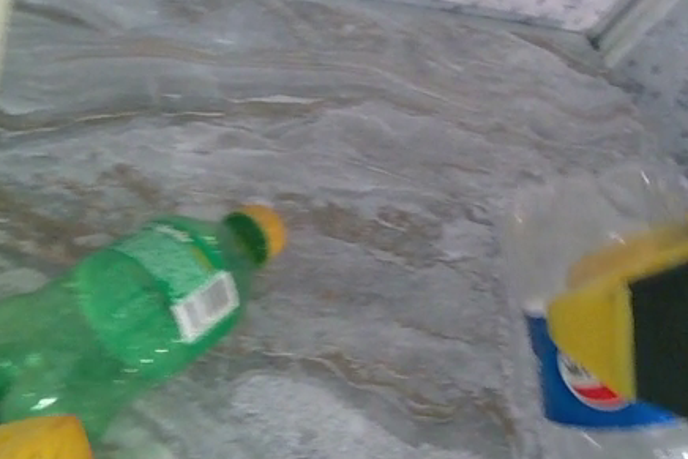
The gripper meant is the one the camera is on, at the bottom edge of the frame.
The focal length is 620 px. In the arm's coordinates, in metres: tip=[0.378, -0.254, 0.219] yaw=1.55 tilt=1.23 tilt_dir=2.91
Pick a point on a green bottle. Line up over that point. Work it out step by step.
Green bottle: at (95, 325)
Going straight down, the gripper lands: below the image
Error right in the image ≈ -0.046 m
Error up in the image ≈ 0.081 m
Image right, in the arm's axes = (cos(yaw), sin(yaw)) = (cos(1.55), sin(1.55)) = (0.021, 1.000)
Image up, in the arm's axes = (-sin(yaw), cos(yaw)) = (-1.000, 0.021)
Move = error right · image right + error up · image up = -0.046 · (0.021, 1.000) + 0.081 · (-1.000, 0.021) = (-0.082, -0.044) m
New position = tip + move = (0.378, -0.254) + (-0.082, -0.044) = (0.296, -0.298) m
Distance to move = √((-0.082)² + (-0.044)²) = 0.093 m
Lined up to begin with (within 0.02 m)? 0.093 ≥ 0.02, so no
